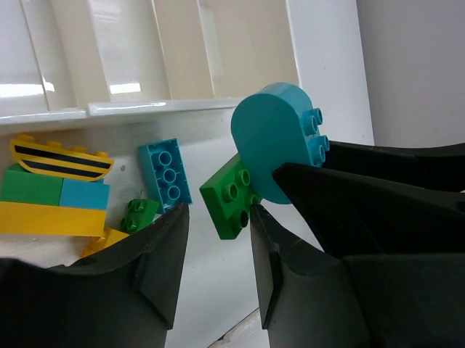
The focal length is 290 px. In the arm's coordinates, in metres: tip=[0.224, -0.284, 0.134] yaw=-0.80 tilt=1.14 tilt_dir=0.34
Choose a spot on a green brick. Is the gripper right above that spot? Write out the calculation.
Green brick: pixel (228, 195)
Spot straight below the gripper: (223, 208)
Error right in the picture ≈ -0.004 m
Error up in the picture ≈ 0.007 m
Picture right, in the arm's axes = (cos(yaw), sin(yaw)) = (cos(-0.80), sin(-0.80)) = (0.697, -0.717)
Picture up, in the arm's axes = (-sin(yaw), cos(yaw)) = (0.717, 0.697)
Move = error right × picture right + error up × picture up = -0.004 × (0.697, -0.717) + 0.007 × (0.717, 0.697) = (0.002, 0.008) m
New position = tip + move = (0.224, -0.284) + (0.002, 0.008) = (0.226, -0.276) m
Distance to move = √(0.002² + 0.008²) = 0.008 m
Lined up (within 0.02 m)? 0.008 < 0.02, so yes
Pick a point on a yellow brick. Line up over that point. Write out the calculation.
Yellow brick: pixel (19, 217)
Spot straight below the gripper: (223, 208)
Error right in the picture ≈ -0.078 m
Error up in the picture ≈ -0.005 m
Picture right, in the arm's axes = (cos(yaw), sin(yaw)) = (cos(-0.80), sin(-0.80)) = (0.697, -0.717)
Picture up, in the arm's axes = (-sin(yaw), cos(yaw)) = (0.717, 0.697)
Move = error right × picture right + error up × picture up = -0.078 × (0.697, -0.717) + (-0.005) × (0.717, 0.697) = (-0.058, 0.052) m
New position = tip + move = (0.224, -0.284) + (-0.058, 0.052) = (0.166, -0.232) m
Distance to move = √((-0.058)² + 0.052²) = 0.078 m
Lined up before moving (within 0.02 m)? 0.078 ≥ 0.02, so no
